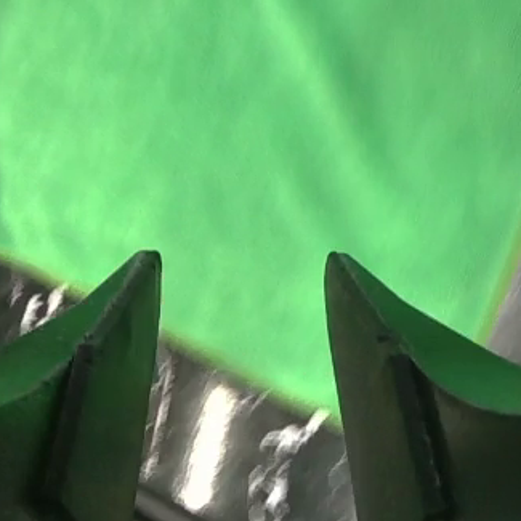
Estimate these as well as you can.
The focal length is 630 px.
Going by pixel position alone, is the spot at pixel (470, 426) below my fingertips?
Yes.
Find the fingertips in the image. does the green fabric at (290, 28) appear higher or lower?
In the image, the green fabric at (290, 28) appears higher than the fingertips.
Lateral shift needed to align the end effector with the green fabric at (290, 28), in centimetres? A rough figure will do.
It comes to 2 cm to the right.
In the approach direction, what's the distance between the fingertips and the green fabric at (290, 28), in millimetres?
146 mm from the fingertips.
